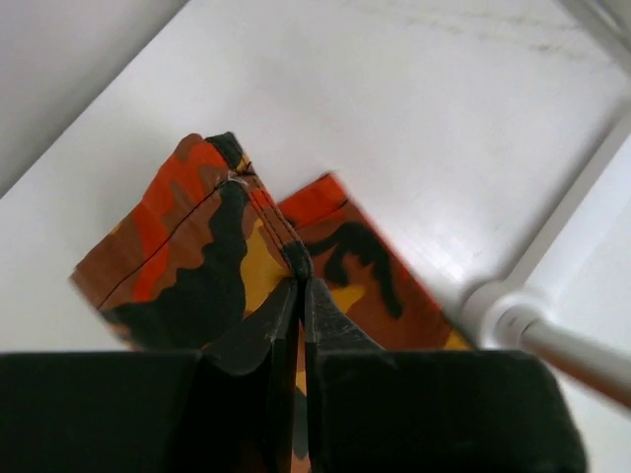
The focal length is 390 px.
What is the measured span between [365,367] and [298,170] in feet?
0.79

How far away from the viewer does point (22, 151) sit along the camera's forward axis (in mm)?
263

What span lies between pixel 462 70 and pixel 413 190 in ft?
0.30

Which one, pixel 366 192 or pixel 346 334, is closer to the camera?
pixel 346 334

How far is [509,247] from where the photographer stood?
10.71 inches

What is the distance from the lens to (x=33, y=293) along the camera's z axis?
26.4 centimetres

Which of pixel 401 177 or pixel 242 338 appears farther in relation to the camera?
pixel 401 177

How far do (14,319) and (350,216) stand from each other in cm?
24.3

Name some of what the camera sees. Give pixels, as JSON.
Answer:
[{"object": "trousers", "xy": [227, 247]}]

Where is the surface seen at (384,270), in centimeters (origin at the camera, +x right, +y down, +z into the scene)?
(4.4, 1.9, 26.0)

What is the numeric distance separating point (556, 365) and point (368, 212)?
23.7cm

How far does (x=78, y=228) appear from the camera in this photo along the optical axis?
0.864 ft

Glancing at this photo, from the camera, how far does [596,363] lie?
0.17 meters

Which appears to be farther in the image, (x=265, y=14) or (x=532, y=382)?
(x=265, y=14)

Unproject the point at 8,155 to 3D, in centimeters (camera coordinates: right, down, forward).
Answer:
(-21.1, -5.9, 26.0)

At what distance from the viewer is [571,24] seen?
0.27m

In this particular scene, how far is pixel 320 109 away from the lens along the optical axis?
26.5 cm

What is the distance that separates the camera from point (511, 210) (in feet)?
0.89
